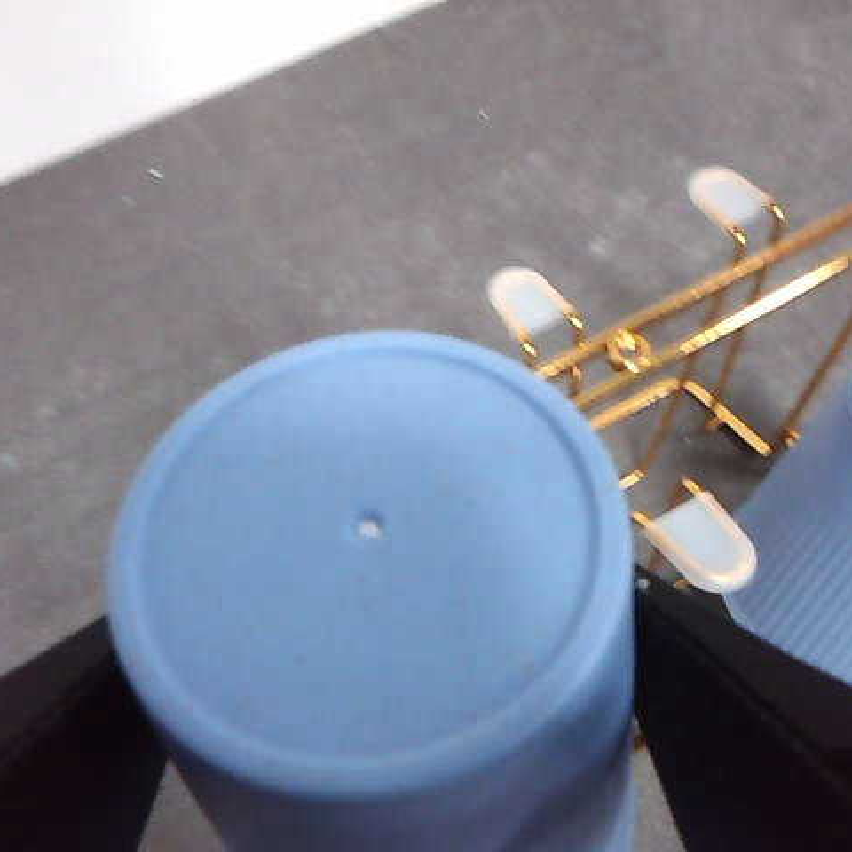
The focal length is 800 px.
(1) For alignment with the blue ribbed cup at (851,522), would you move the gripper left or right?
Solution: right
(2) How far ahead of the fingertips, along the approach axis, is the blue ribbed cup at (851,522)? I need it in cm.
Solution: 9.2
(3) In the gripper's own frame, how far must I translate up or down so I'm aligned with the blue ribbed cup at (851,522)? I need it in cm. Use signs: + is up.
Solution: -3.5
